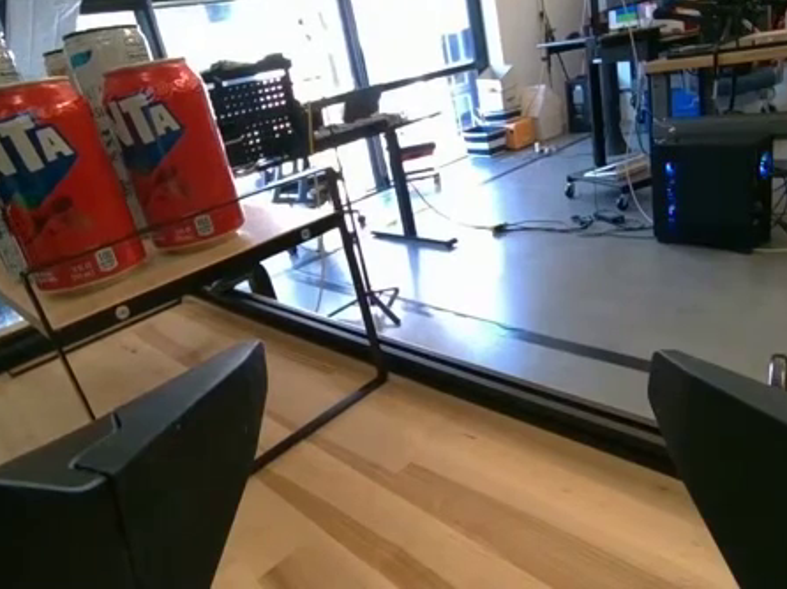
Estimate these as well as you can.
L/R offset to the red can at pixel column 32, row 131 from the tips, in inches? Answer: left: 8.7
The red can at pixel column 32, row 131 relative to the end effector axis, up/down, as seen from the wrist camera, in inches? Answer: up: 0.8
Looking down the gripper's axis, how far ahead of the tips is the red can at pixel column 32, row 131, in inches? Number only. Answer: 8.8
